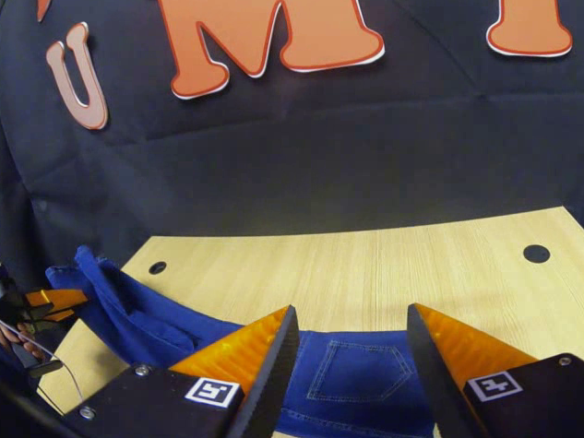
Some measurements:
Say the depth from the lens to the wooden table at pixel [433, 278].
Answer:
Approximately 484 millimetres
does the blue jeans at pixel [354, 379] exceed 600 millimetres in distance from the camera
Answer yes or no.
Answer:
No
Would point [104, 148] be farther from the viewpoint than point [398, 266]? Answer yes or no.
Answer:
Yes
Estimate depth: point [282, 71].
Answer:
Approximately 404 millimetres
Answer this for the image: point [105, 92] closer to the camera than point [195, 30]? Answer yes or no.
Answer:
No
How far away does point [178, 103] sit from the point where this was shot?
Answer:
Approximately 496 millimetres
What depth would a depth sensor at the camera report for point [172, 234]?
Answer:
Approximately 830 millimetres
